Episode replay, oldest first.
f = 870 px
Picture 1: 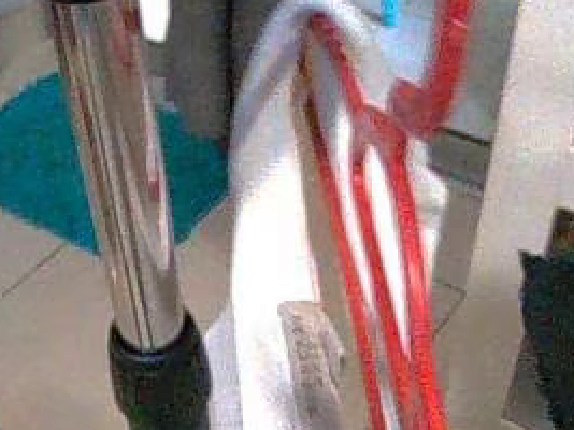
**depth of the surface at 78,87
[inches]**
About 7.8 inches

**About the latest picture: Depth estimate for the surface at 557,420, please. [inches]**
About 4.1 inches

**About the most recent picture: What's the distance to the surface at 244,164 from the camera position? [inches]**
About 10.1 inches

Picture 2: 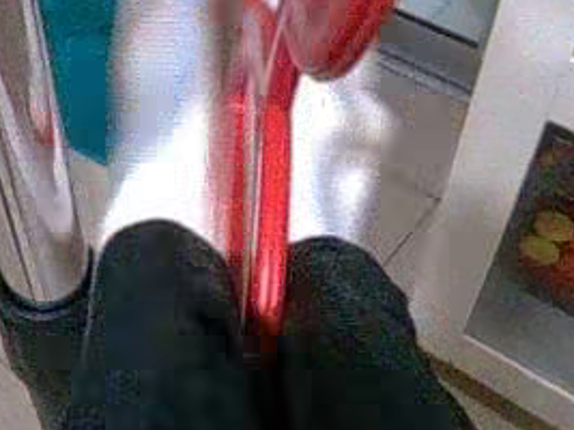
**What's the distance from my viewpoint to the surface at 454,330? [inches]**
About 38.2 inches

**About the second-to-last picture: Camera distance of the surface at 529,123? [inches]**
About 29.9 inches

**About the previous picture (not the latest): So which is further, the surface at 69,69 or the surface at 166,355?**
The surface at 166,355

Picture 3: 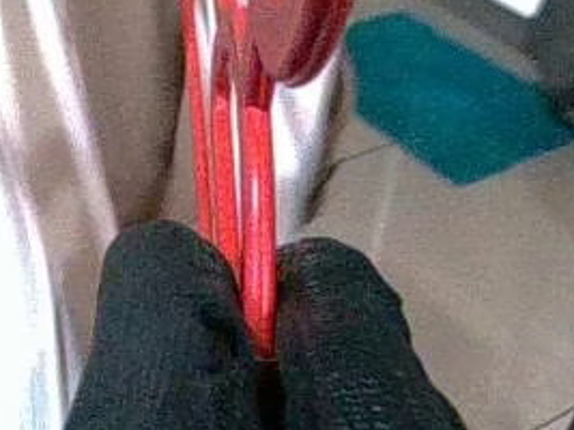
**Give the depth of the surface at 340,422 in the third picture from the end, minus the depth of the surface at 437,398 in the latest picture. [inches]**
6.7 inches

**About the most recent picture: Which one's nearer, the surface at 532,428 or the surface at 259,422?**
The surface at 259,422

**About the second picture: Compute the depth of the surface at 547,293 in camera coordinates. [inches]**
About 39.1 inches

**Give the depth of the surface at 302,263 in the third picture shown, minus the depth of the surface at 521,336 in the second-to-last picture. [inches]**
-34.5 inches

